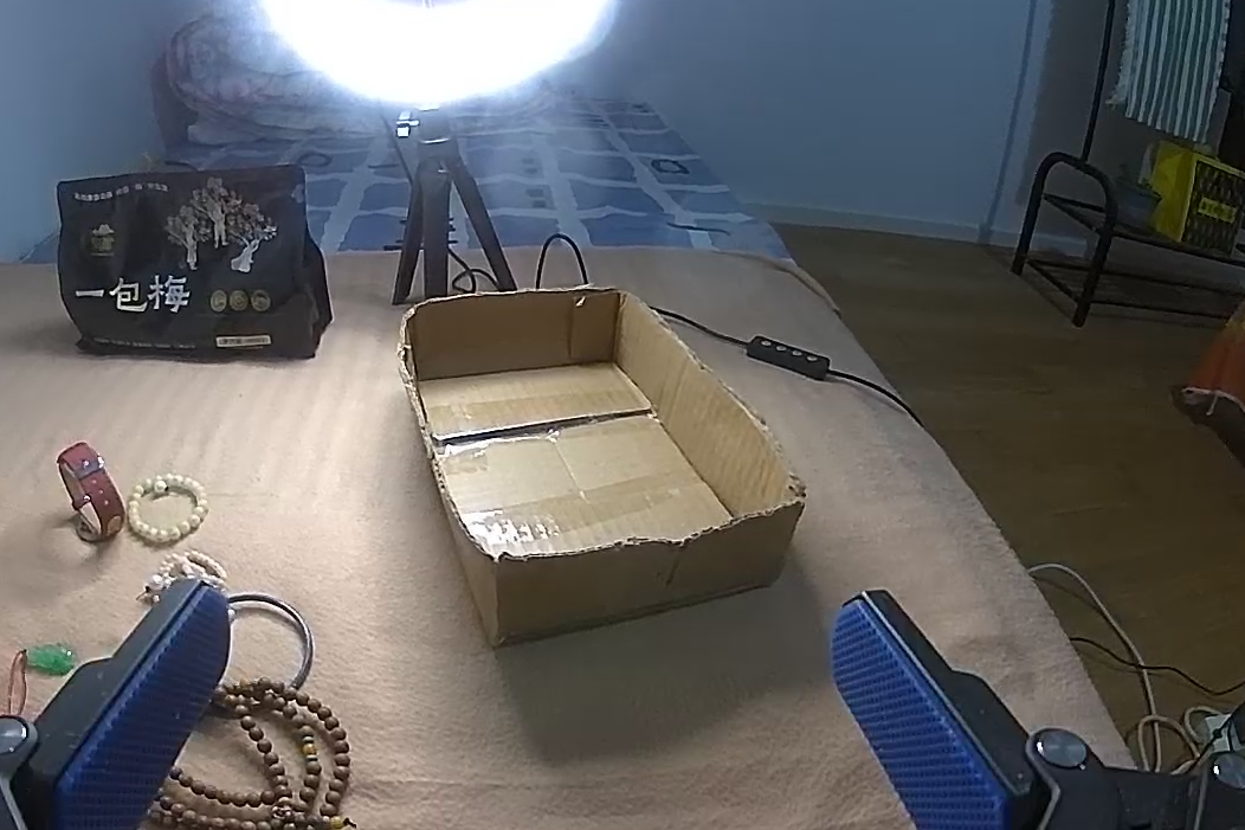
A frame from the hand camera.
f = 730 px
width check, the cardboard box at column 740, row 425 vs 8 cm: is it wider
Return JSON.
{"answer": true}
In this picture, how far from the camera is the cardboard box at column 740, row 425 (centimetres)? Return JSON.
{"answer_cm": 40.8}
